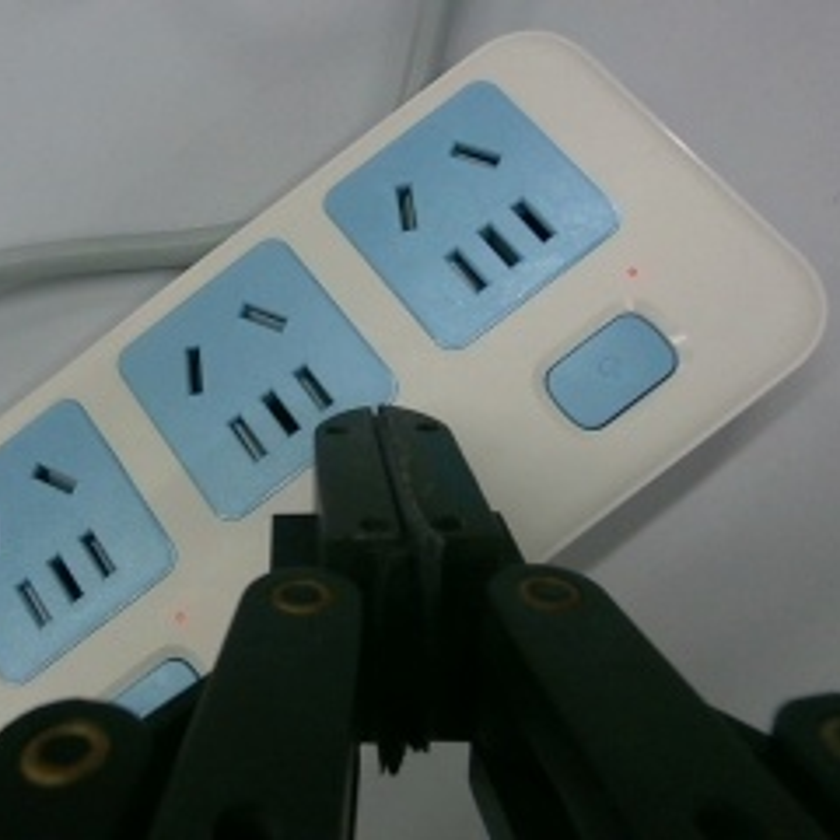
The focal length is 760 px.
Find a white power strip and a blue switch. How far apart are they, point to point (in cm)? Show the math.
White power strip: at (698, 229), depth: about 11.1 cm
Blue switch: at (614, 369), depth: about 11.0 cm
Offset in the image plane: about 2.5 cm
Depth offset = 11.1 - 11.0 = 0.1 cm
Straight-line distance = sqrt(offset in the image plane^2 + depth offset^2) = sqrt(2.5^2 + 0.1^2) = 2.5 cm
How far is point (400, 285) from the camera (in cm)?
11.8
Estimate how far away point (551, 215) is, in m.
0.116
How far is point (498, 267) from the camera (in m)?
0.116
